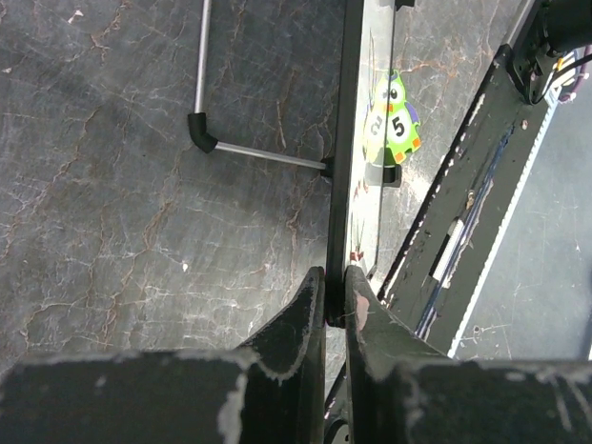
jaw tip to the metal stand leg near [207, 142] distance: 15.7 cm.
